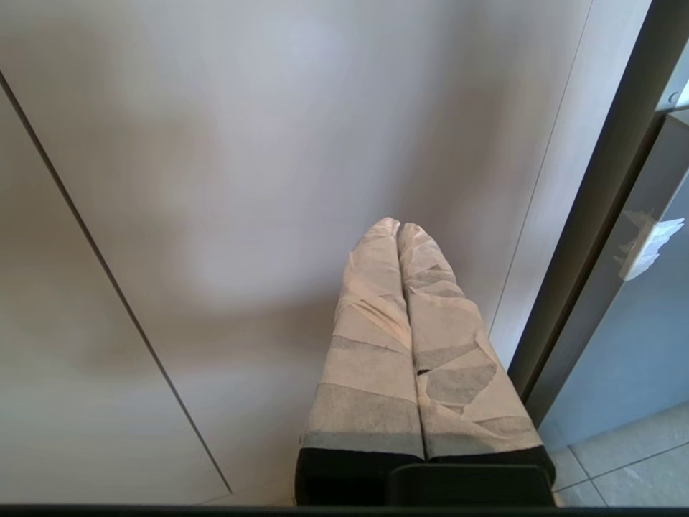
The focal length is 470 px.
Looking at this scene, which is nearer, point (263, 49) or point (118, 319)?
point (263, 49)

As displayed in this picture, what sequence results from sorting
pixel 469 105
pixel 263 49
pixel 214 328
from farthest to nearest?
1. pixel 214 328
2. pixel 469 105
3. pixel 263 49

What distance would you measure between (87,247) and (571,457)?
1052 mm

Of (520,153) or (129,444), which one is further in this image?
(129,444)

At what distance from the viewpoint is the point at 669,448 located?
1.028 m

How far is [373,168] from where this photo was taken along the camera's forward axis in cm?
45.4

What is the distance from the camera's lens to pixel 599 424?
0.993 metres

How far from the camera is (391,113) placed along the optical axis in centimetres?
41.8

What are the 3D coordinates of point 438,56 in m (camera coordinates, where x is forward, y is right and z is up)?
(0.394, 0.078, 0.169)

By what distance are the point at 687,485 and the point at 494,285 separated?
756mm

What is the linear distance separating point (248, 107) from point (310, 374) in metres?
0.411

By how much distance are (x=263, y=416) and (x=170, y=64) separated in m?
0.534

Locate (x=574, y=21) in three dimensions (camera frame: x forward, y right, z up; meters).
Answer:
(0.408, 0.201, 0.207)

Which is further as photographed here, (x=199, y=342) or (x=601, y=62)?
(x=199, y=342)

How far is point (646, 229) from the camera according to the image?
1.721ft

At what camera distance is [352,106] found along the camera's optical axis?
40.3cm

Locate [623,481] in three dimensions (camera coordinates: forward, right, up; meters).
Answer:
(0.987, 0.598, -0.479)

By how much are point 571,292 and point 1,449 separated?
78.1 centimetres

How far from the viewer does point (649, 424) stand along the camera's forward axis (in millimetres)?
1065

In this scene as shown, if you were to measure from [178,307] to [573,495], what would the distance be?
3.045 ft

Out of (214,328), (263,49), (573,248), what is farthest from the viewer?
(573,248)

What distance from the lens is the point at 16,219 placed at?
0.383 m

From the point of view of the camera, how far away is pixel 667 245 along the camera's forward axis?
0.544m
